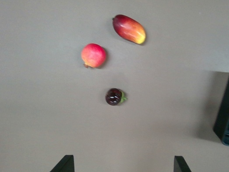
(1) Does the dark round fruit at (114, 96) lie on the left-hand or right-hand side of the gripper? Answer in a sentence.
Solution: In the photo, the dark round fruit at (114, 96) is found to the left of the gripper.
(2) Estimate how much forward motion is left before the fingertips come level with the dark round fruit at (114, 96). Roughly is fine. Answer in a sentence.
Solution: The fingertips would draw level with the dark round fruit at (114, 96) after a forward move of 42 cm.
